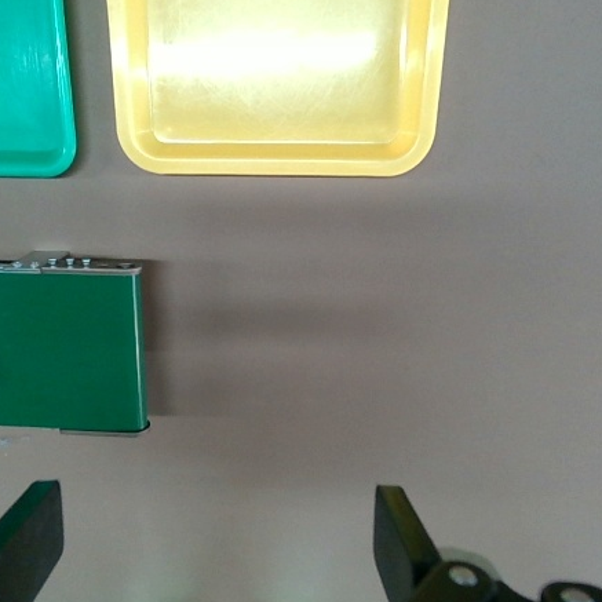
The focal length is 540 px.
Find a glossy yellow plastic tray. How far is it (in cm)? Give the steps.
Location: (259, 73)
Opposite edges: (113, 73), (440, 73)
Size in the image = 440 - 113 = 327 px
Actual size ~ 26.5 cm
Depth = focal length * actual size / size in the image = 540 * 26.5 / 327 = 43.8 cm
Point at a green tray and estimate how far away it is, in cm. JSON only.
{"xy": [42, 328], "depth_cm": 46.6}
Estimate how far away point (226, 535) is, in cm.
61.4
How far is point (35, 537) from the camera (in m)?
0.132
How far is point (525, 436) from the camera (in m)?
0.556
